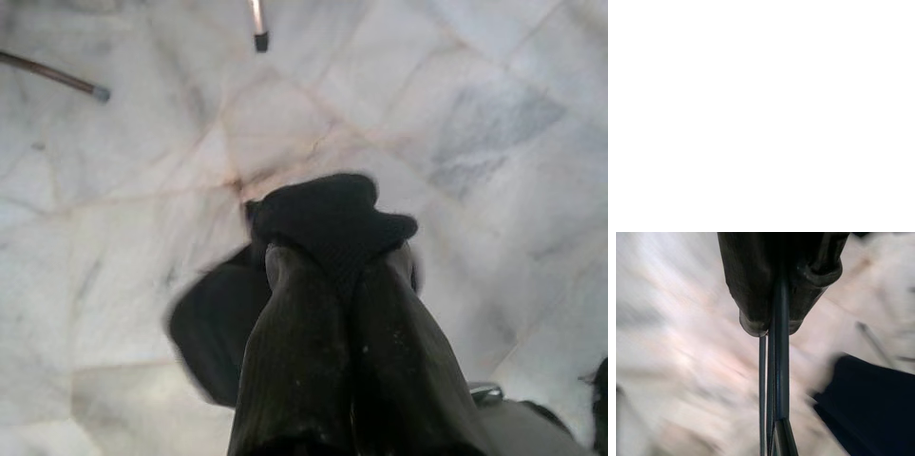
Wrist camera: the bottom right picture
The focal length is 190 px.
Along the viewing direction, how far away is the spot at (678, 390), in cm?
Approx. 76.0 centimetres.
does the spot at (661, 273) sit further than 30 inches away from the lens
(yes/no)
No.
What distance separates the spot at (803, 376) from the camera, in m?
Approx. 0.935 metres.
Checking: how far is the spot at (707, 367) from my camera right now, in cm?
Approx. 76.5 centimetres.
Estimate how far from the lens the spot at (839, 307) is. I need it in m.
Approx. 0.862 metres.
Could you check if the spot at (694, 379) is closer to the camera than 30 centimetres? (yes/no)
No.
